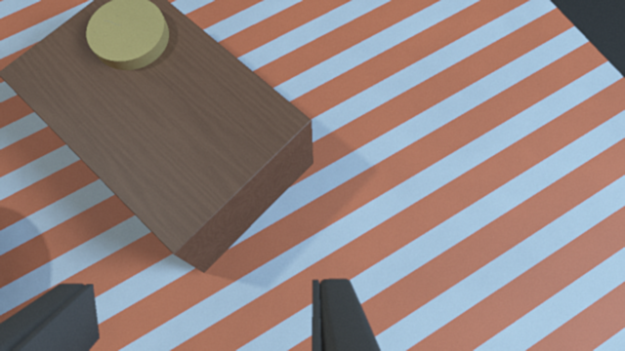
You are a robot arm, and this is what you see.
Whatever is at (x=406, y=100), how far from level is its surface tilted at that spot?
about 0°
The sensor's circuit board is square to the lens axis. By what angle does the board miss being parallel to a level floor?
about 20°
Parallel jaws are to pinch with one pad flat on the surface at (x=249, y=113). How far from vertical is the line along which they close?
about 0°
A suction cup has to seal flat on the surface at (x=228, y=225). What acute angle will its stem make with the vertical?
about 90°
